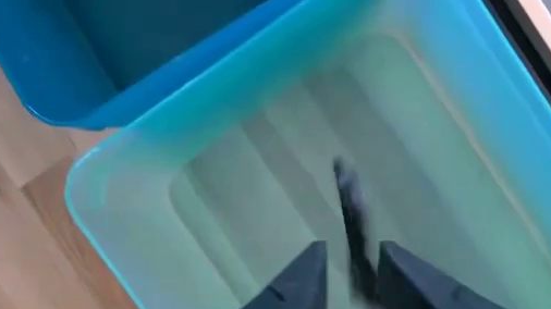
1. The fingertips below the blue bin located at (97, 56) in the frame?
Yes.
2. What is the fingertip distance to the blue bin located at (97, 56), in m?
Around 0.206 m.
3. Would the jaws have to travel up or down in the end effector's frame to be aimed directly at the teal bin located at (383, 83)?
Up.
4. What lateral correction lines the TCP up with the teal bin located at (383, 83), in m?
0.024 m right.
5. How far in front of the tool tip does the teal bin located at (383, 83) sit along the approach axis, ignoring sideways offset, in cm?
Around 11.9 cm.
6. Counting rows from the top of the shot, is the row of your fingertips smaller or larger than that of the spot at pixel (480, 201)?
Larger.
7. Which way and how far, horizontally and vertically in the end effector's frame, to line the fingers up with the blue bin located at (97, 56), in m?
0.148 m left and 0.060 m up.
